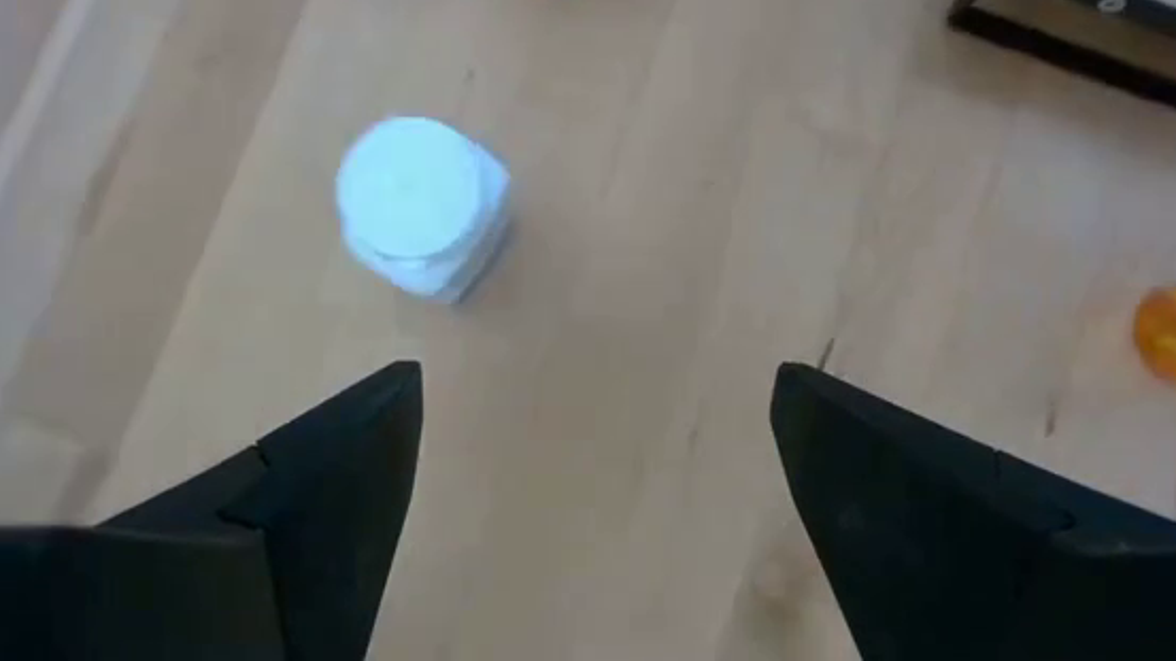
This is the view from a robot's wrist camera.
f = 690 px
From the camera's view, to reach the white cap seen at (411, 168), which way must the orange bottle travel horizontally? left
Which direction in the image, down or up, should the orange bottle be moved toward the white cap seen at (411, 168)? up
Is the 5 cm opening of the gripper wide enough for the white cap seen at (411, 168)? yes
